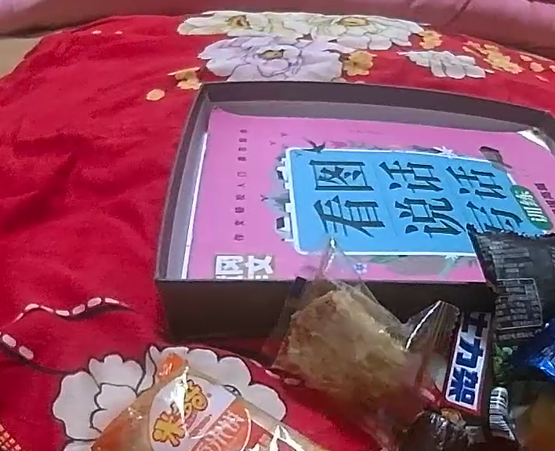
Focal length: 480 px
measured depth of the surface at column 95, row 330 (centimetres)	20.1
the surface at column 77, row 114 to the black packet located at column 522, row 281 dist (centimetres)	36.5
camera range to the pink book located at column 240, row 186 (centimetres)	31.2
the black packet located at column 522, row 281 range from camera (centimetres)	18.4
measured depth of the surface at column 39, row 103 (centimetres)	42.2
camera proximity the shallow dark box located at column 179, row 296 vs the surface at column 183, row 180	shallow dark box located at column 179, row 296
